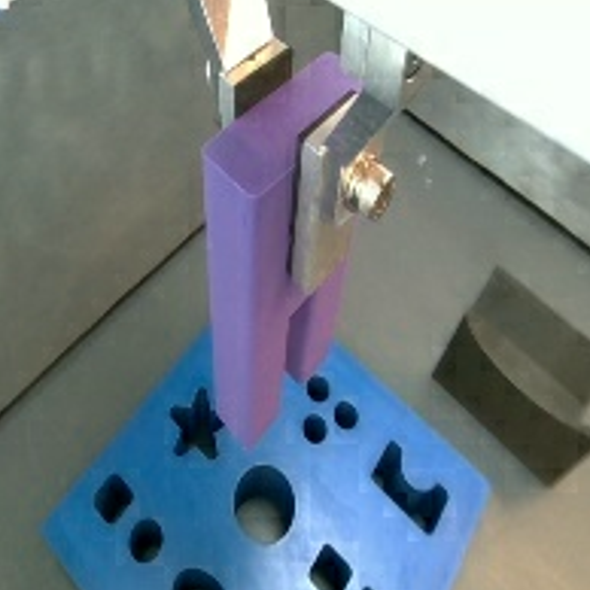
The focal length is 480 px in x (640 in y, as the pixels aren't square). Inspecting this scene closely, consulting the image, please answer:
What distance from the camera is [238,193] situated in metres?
0.124

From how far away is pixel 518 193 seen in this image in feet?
1.891

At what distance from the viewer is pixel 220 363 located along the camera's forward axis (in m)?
0.176

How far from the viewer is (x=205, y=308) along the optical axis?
1.497 ft

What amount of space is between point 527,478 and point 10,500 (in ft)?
1.394

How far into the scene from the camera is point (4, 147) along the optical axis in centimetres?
31.1

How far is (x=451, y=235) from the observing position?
539mm

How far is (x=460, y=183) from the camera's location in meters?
0.579

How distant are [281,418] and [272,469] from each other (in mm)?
30

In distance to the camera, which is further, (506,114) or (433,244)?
(506,114)

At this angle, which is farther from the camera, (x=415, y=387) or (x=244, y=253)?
(x=415, y=387)

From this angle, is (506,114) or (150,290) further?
(506,114)

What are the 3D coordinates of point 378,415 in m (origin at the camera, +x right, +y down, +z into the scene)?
(0.064, 0.070, 0.370)

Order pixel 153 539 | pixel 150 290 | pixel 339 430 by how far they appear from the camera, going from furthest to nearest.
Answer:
1. pixel 150 290
2. pixel 339 430
3. pixel 153 539

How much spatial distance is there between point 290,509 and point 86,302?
0.753 ft

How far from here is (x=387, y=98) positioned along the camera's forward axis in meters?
0.108

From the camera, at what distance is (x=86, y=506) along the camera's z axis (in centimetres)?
30.8

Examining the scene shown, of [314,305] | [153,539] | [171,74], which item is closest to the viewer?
[314,305]

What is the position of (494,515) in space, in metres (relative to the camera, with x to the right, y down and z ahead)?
(0.162, 0.135, 0.396)

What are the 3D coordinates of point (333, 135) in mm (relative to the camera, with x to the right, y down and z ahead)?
(9, -29, 120)

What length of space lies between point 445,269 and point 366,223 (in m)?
0.090

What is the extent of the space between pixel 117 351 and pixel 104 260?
0.063m

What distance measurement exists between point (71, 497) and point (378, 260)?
33.9 centimetres
